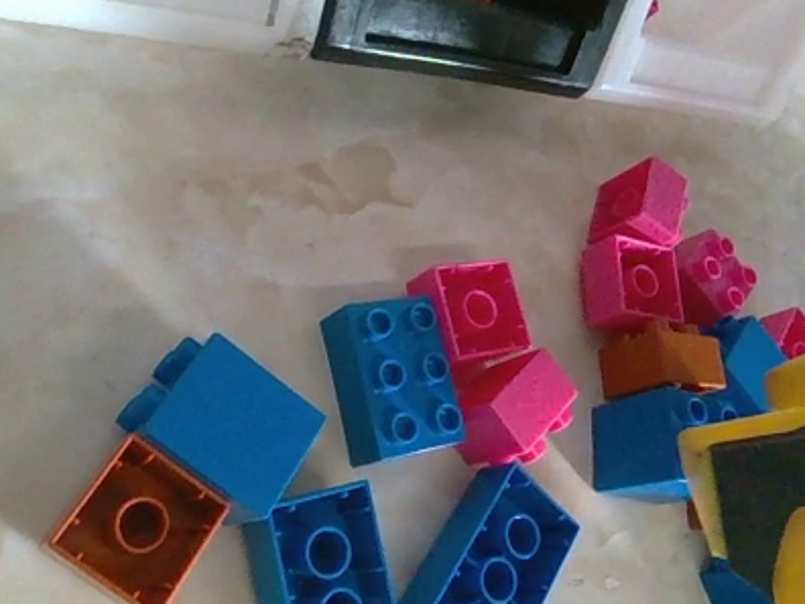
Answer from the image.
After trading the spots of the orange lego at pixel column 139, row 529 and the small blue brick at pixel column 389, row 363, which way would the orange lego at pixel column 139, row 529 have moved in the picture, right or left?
right
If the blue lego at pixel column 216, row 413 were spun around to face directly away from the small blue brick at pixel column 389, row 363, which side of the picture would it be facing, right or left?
left
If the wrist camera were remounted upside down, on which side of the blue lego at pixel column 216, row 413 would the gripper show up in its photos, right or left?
left
